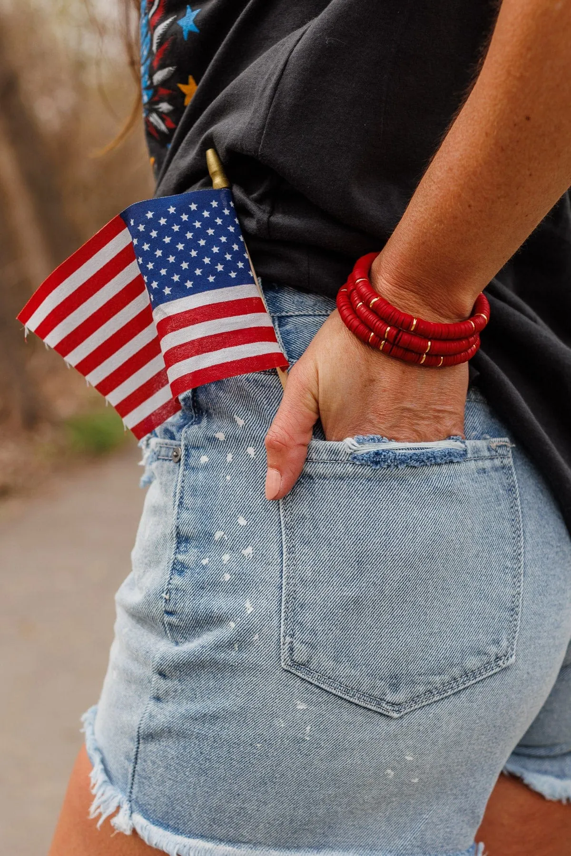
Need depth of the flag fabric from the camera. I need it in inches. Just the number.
19.5
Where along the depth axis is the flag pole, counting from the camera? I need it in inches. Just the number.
19.5
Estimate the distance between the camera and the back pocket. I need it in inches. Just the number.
17.5
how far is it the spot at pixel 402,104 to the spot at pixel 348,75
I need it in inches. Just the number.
1.1
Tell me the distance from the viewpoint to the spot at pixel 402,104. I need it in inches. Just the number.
18.4
